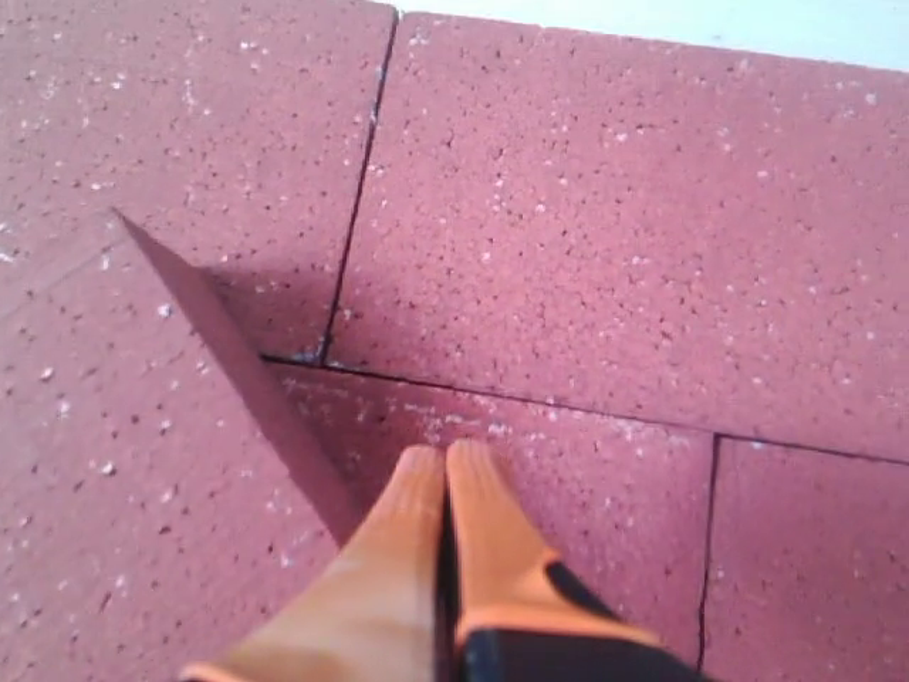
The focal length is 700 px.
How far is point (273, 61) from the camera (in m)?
0.22
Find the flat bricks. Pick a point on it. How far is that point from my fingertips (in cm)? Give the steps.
Where the fingertips would meet: pixel (449, 497), depth ≈ 12.0 cm
Flat bricks: pixel (639, 242), depth ≈ 20.5 cm
Ahead = object depth − fingertip depth = 20.5 − 12.0 = 8.5 cm
Right of the fingertips ≈ 5.5 cm
Down from the fingertips ≈ -5.2 cm
Total distance = √(ahead² + right² + down²) = √(8.5² + 5.5² + (-5.2)²) = 11.4 cm
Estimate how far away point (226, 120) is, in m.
0.22
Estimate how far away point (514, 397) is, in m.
0.20
